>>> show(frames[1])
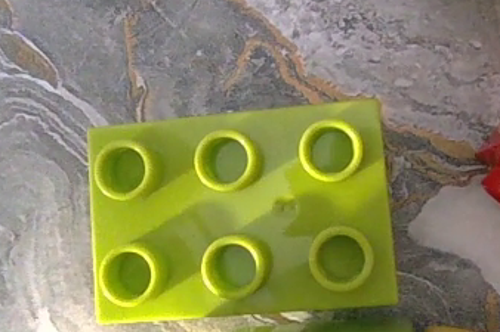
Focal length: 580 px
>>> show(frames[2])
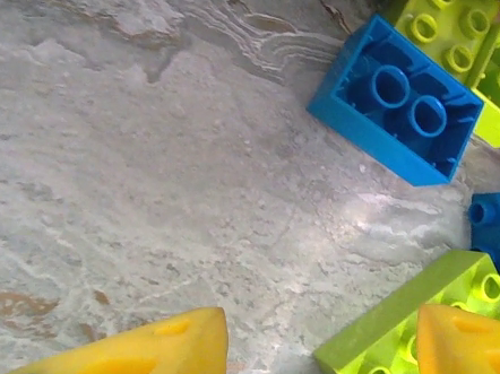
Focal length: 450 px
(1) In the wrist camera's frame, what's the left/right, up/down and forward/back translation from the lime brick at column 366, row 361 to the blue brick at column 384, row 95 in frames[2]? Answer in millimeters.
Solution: 7mm right / 78mm up / 13mm forward
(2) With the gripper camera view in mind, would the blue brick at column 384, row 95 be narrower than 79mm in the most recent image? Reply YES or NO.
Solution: YES
